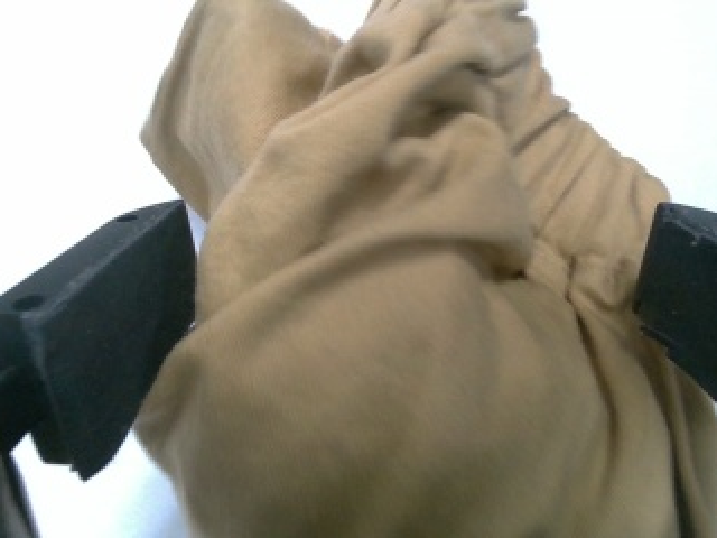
**Question:** Looking at this photo, what's the depth of the cloth seen at (413, 337), in mm? Tell me briefly.
**Answer:** I'd say 64 millimeters.

**Question:** Looking at this photo, what's the depth of the point at (86, 462), in mm? Tell me briefly.
**Answer:** I'd say 68 millimeters.

**Question:** Looking at this photo, what's the depth of the point at (269, 357), in mm? Tell me briefly.
**Answer:** I'd say 61 millimeters.

**Question:** Looking at this photo, what's the depth of the point at (435, 61), in mm? Tell me briefly.
**Answer:** I'd say 66 millimeters.

**Question:** Looking at this photo, what's the depth of the point at (682, 200), in mm? Tell me briefly.
**Answer:** I'd say 171 millimeters.

**Question:** Looking at this photo, what's the depth of the point at (384, 52), in mm? Tell me briefly.
**Answer:** I'd say 70 millimeters.

**Question:** Tell me the distance between the camera and the point at (534, 191). In mm, please. Tell me briefly.
**Answer:** Somewhere near 113 millimeters.

